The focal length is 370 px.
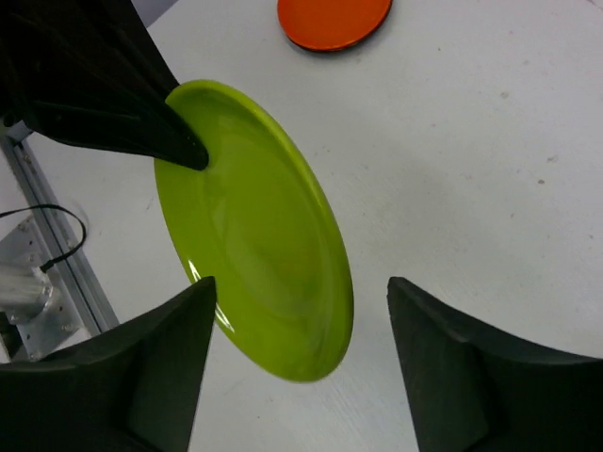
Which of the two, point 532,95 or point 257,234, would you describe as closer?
point 257,234

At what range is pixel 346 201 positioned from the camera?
43.1 centimetres

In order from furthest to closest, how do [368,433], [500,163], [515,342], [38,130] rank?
[500,163] → [368,433] → [38,130] → [515,342]

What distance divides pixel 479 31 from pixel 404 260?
290mm

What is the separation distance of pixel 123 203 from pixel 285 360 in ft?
1.361

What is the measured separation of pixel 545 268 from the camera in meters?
0.362

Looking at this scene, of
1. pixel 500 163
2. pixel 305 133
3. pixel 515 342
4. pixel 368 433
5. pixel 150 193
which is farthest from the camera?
pixel 150 193

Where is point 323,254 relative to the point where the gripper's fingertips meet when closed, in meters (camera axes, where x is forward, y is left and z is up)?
(0.022, -0.010, 0.011)

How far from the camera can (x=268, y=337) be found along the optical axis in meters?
0.203

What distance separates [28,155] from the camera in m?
0.585

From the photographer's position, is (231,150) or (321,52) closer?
(231,150)

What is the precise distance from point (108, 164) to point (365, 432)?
0.488 metres

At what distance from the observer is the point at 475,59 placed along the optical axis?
0.430 m

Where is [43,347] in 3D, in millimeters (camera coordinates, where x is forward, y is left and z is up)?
(477, 341, -154)

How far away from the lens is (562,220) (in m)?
0.368

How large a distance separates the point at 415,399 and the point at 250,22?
21.88 inches

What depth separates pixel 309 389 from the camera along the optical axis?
392 millimetres

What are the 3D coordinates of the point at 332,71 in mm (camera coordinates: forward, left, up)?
(476, -34, 203)

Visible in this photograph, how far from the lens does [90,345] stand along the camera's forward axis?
83mm

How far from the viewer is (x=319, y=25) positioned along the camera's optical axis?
485 millimetres

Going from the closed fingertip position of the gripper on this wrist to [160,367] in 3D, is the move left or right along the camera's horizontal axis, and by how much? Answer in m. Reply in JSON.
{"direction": "left", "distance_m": 0.034}

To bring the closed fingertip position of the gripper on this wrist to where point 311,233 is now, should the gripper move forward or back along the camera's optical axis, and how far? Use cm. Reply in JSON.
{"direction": "forward", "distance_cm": 3.0}

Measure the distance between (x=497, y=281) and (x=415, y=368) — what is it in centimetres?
30.2

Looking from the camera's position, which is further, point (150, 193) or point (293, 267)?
point (150, 193)

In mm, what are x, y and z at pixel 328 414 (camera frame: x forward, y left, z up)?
(382, -23, -193)

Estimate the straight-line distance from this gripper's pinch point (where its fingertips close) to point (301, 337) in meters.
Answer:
0.050

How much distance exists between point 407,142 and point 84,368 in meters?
0.416
